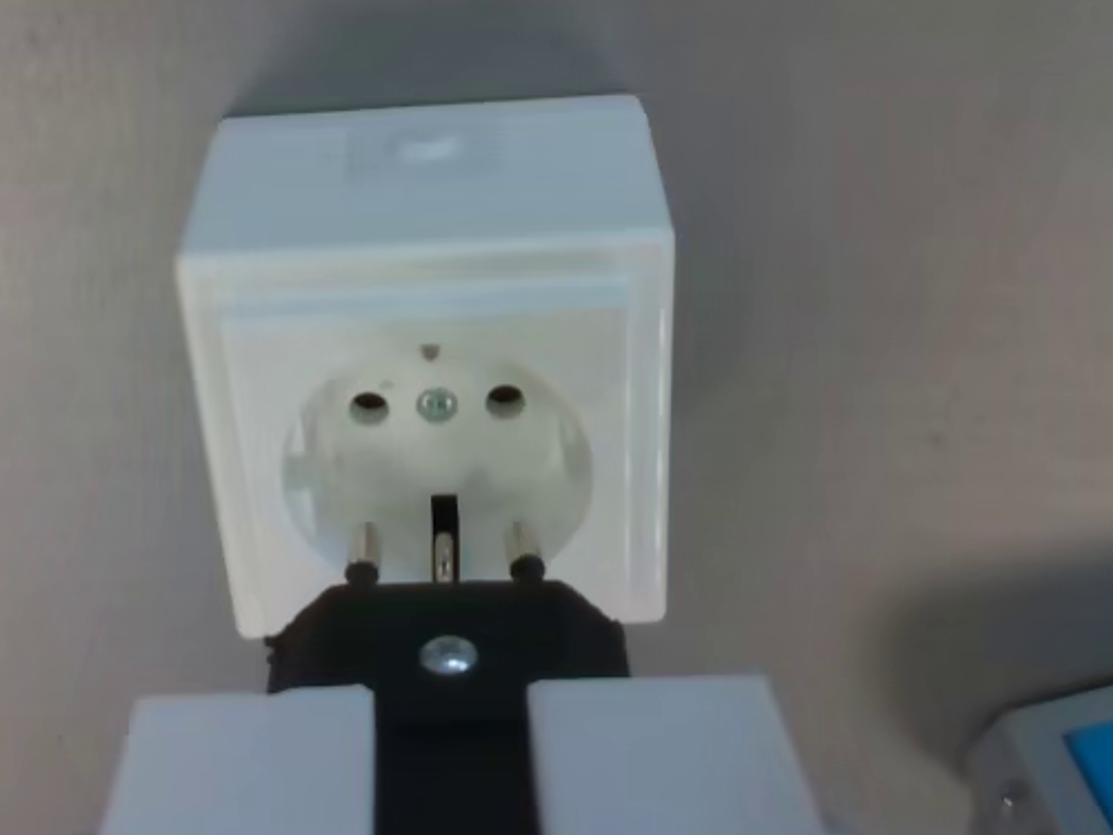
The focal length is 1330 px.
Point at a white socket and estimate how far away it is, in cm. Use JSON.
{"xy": [465, 254], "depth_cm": 16.0}
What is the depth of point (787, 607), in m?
0.24
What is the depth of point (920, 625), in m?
0.24
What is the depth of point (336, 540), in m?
0.18
